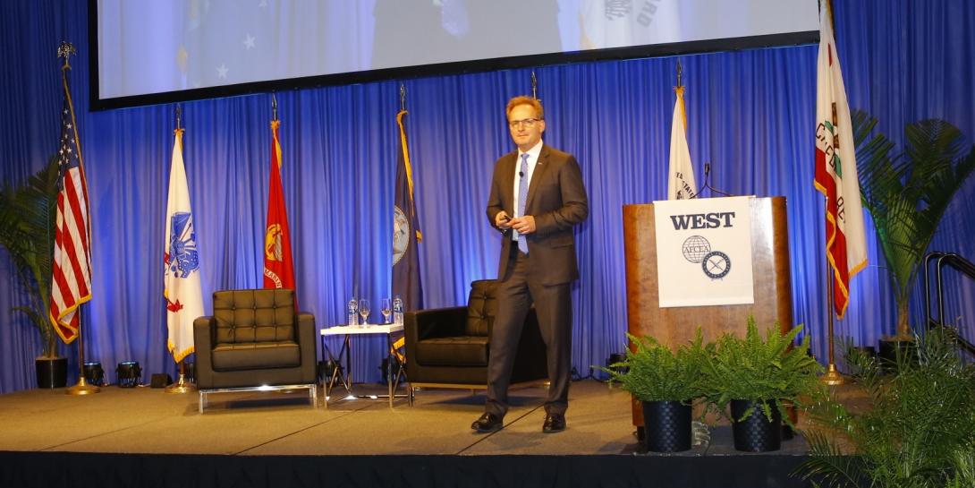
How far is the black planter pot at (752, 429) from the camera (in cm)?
371.1
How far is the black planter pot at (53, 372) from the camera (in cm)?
811.7
